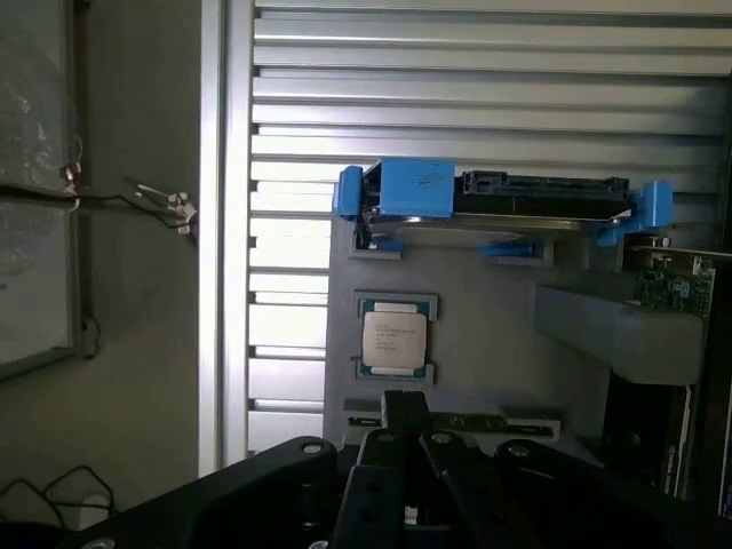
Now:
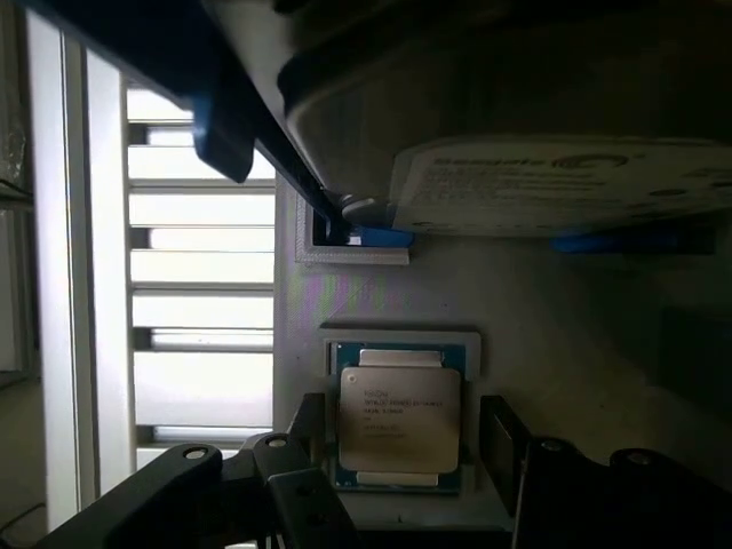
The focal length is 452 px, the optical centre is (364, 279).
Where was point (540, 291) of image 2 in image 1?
[470, 274]
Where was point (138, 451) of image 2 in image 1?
[250, 359]
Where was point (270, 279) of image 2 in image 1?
[327, 266]
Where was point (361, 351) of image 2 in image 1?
[375, 304]
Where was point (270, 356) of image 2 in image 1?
[325, 309]
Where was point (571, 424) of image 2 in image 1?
[486, 346]
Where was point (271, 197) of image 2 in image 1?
[328, 221]
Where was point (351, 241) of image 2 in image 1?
[371, 246]
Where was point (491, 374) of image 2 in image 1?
[444, 318]
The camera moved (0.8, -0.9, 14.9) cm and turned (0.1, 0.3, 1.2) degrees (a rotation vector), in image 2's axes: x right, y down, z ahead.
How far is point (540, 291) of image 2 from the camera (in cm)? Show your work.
In image 1: (470, 274)
Lens distortion: small
Corrected for the turn = (470, 274) rotated by (-0.1, -0.3, -1.2) degrees = (467, 273)
Parallax in x = 467 − 540 = -73 px
Pixels from centre = 467 − 364 = 103 px
Depth = (focal length × move right − pixels from centre × move ahead) ÷ parallax = (452 × 0.8 − 103 × 14.9) ÷ (-73) = (361.6 − 1534.7) ÷ (-73) = -1173.1 ÷ (-73) = 16.1 cm
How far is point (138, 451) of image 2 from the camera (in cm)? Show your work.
In image 1: (250, 359)
Lens distortion: small
Corrected for the turn = (250, 359) rotated by (-0.1, -0.3, -1.2) degrees = (249, 362)
Parallax in x = 249 − 138 = 111 px
Pixels from centre = 249 − 364 = -115 px
Depth = (focal length × move right − pixels from centre × move ahead) ÷ parallax = (452 × 0.8 − (-115) × 14.9) ÷ 111 = (361.6 − (-1713.5)) ÷ 111 = 2075.1 ÷ 111 = 18.7 cm
